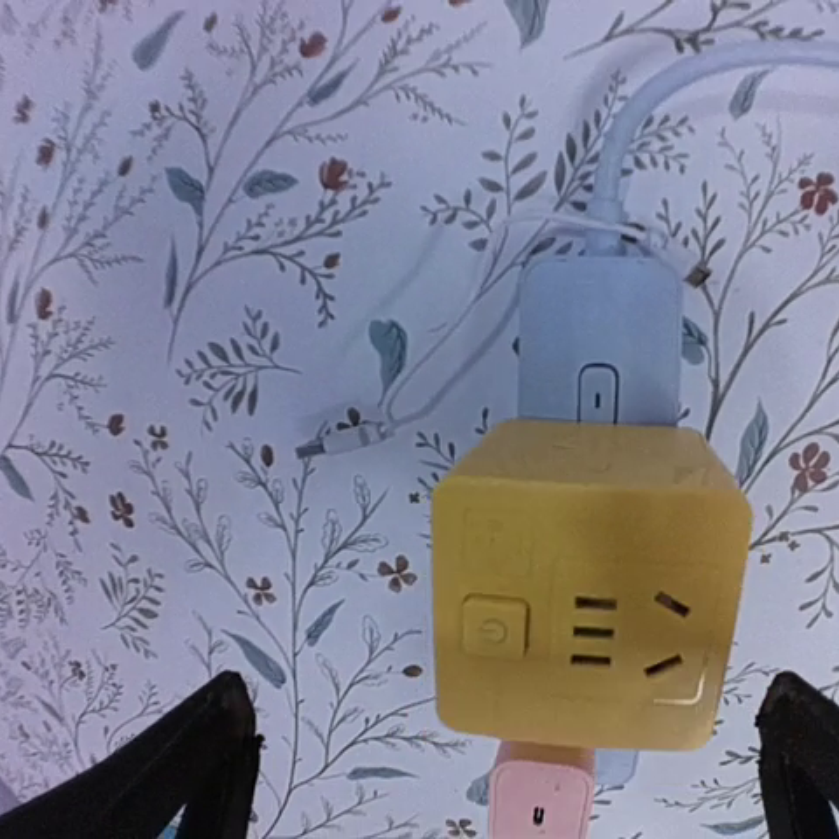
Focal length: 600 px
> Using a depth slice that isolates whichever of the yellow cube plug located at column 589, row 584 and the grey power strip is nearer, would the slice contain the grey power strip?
No.
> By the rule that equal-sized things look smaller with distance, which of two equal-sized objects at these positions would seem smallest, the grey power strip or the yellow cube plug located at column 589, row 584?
The grey power strip.
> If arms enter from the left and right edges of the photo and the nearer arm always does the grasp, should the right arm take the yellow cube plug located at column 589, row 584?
Yes.
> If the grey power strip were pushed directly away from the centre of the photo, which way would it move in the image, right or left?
Right.
